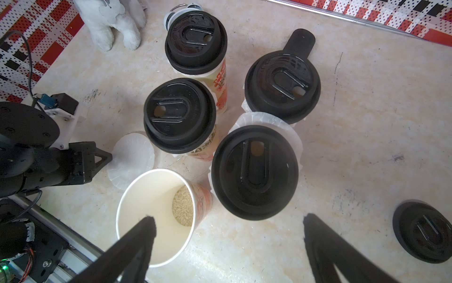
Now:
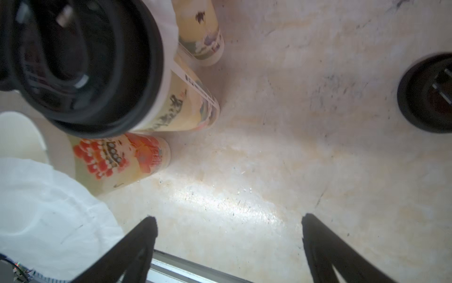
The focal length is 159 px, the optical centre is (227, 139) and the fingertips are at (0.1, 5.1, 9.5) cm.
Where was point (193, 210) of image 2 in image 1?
[218, 266]
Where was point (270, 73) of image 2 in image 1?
[306, 171]
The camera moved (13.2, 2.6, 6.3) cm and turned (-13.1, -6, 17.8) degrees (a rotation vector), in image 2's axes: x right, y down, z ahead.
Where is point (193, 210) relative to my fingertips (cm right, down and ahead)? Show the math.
Match in image 1: (218, 266)
Lens distortion: small
With the camera's turn undone = (218, 266) rotated by (13.1, 6, -17.8) degrees = (264, 211)
Shift in x = 264 - 193 = 71 px
Pixels from centre = 264 - 227 = 37 px
Depth = (focal length * move right - pixels from centre * move ahead) / shift = (159 * 13.2 - 37 * 6.3) / 71 = (2098.8 - 233.1) / 71 = 1865.7 / 71 = 26.3 cm
Right of the camera: about -5.6 cm
Down from the camera: about 11.1 cm
Offset = (right, down, depth) - fingertips = (-5.6, 11.1, 26.3) - (0.1, 5.1, 9.5) = (-5.7, 6.0, 16.8) cm
Is that point where the fingertips would close? no
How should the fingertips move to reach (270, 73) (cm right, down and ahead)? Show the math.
Match in image 1: (306, 171)
Lens distortion: small
With the camera's turn undone = (306, 171) rotated by (13.1, 6, -17.8) degrees = (328, 106)
Shift in x = 328 - 270 = 58 px
Pixels from centre = 328 - 227 = 101 px
Depth = (focal length * move right - pixels from centre * move ahead) / shift = (159 * 13.2 - 101 * 6.3) / 58 = (2098.8 - 636.3) / 58 = 1462.5 / 58 = 25.2 cm
Right of the camera: about 6.8 cm
Down from the camera: about -9.6 cm
Offset = (right, down, depth) - fingertips = (6.8, -9.6, 25.2) - (0.1, 5.1, 9.5) = (6.7, -14.7, 15.7) cm
Is that point where the fingertips would close? no
